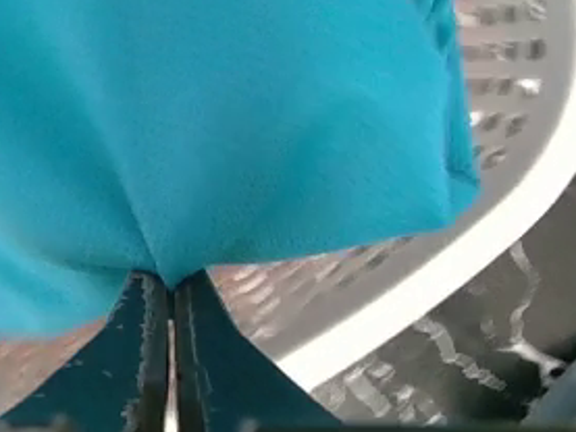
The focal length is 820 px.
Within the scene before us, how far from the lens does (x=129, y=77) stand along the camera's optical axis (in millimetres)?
128

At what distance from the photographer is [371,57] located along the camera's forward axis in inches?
4.94

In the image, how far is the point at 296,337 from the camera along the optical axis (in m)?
0.24

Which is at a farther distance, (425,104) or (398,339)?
(398,339)

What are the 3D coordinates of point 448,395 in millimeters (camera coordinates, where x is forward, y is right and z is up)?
(339, 63, -71)

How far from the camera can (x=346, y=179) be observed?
133 millimetres

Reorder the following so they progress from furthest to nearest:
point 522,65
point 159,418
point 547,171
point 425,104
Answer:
point 522,65
point 547,171
point 425,104
point 159,418

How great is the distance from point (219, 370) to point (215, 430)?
0.02 meters

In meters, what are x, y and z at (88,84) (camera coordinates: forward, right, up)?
(0.128, -0.032, 0.021)

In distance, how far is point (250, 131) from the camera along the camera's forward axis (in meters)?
0.13

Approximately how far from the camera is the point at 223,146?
13.4cm

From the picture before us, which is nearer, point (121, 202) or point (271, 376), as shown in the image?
point (271, 376)

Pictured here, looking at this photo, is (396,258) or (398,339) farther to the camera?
(398,339)

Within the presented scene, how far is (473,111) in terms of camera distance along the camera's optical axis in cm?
28.5

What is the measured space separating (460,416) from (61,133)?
0.824 ft

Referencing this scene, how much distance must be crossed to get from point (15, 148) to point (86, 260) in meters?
0.03

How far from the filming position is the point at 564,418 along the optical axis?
1.096ft

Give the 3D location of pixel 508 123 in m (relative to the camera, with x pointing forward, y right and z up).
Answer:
(0.262, 0.067, 0.029)

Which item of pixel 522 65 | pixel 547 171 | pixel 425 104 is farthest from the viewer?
pixel 522 65

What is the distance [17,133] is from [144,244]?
0.099ft

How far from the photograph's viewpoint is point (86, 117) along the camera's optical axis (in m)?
0.13

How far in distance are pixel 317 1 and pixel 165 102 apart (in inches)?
1.14
